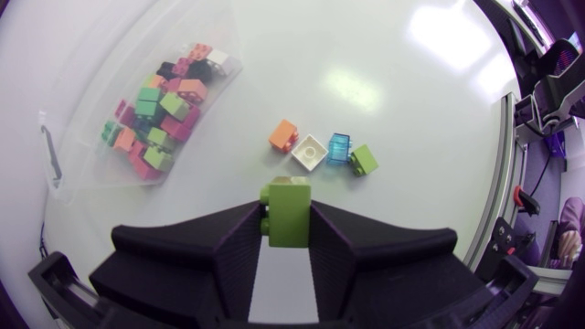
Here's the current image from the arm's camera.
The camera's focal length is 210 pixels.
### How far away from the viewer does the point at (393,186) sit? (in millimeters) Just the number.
242

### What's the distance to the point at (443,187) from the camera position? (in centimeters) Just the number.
23.4

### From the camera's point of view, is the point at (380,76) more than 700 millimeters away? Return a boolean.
False

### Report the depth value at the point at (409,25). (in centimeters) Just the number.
30.1

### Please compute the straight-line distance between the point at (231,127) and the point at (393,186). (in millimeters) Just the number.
232

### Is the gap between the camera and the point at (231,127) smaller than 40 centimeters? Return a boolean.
True

